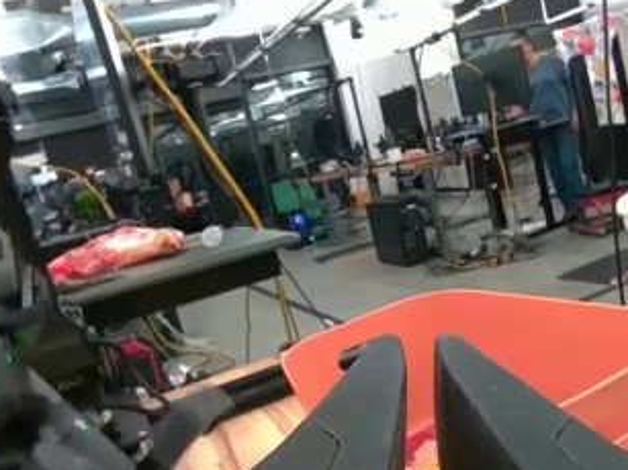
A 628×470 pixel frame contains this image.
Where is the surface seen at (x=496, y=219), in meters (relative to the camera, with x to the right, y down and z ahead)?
(1.233, -0.103, 4.410)

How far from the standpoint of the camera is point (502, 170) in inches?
169.61

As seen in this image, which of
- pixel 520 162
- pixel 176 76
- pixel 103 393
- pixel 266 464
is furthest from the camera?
pixel 520 162

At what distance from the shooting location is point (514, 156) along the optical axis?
442.1 cm

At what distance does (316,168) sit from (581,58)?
2.264 meters

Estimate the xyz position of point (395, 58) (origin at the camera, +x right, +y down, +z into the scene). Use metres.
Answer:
(0.661, -1.412, 5.293)

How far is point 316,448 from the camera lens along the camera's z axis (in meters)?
0.067

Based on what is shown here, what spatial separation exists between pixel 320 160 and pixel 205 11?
1.447 metres

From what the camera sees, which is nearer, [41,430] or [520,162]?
[41,430]

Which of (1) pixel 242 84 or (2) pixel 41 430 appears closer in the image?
(2) pixel 41 430

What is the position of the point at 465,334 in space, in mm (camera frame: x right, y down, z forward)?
(132, 86, 568)

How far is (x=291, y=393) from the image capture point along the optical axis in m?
0.790

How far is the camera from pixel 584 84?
405.9 centimetres

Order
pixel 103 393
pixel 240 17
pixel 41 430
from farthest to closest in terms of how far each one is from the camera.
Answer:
pixel 240 17, pixel 103 393, pixel 41 430

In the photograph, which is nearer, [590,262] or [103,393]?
[103,393]

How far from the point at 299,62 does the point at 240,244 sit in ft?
14.818

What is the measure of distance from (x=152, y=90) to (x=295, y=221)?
4.206 metres

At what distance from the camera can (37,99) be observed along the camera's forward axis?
509.3 centimetres

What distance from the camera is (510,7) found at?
5.125m

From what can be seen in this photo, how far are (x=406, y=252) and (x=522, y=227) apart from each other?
0.827 m

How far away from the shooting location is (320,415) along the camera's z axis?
0.075m

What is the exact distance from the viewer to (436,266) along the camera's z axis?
443.0 centimetres

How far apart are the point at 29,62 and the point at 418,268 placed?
3239 millimetres
